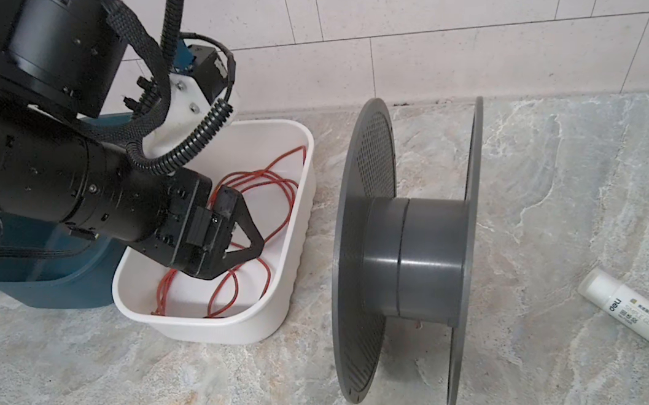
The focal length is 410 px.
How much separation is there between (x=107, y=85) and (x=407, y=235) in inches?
7.30

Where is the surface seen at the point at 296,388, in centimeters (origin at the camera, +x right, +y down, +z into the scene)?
(-2.5, 15.6, 34.7)

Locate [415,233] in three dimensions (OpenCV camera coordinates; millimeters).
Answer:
(57, 20, 257)

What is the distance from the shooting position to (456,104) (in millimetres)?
559

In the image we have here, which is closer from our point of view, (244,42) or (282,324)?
(282,324)

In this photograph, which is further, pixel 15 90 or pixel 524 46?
pixel 524 46

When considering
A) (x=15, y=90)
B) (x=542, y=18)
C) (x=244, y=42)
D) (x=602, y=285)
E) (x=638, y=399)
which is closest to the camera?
(x=15, y=90)

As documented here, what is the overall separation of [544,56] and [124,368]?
1.896 feet

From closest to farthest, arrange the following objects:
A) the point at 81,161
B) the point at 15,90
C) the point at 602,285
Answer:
the point at 15,90 → the point at 81,161 → the point at 602,285

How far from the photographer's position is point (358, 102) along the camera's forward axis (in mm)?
624

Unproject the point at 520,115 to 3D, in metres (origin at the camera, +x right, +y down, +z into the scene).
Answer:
(0.238, -0.093, 0.520)

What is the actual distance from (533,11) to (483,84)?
9.1cm

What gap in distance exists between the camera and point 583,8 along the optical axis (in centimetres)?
49.3

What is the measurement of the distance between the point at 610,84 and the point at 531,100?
0.10 meters

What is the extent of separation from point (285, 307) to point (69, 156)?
0.21 m

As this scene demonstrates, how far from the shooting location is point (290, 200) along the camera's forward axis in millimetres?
499

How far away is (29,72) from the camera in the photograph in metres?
0.22

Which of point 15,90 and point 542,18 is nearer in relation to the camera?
point 15,90

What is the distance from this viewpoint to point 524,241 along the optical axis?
40.1cm

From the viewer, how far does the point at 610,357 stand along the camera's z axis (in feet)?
1.02

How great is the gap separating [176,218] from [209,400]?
0.17 metres

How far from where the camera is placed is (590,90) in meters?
0.55

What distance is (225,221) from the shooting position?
0.30 meters
